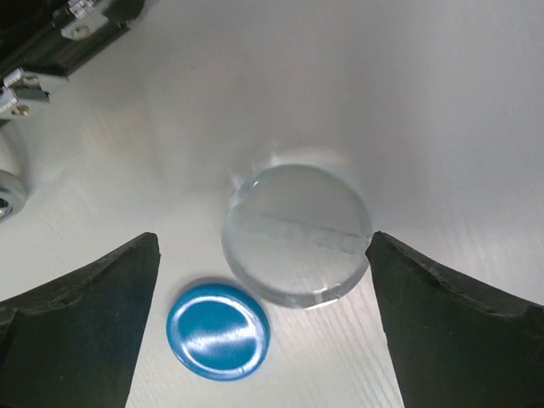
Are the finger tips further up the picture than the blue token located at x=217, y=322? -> Yes
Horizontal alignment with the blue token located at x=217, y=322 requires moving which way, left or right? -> Left
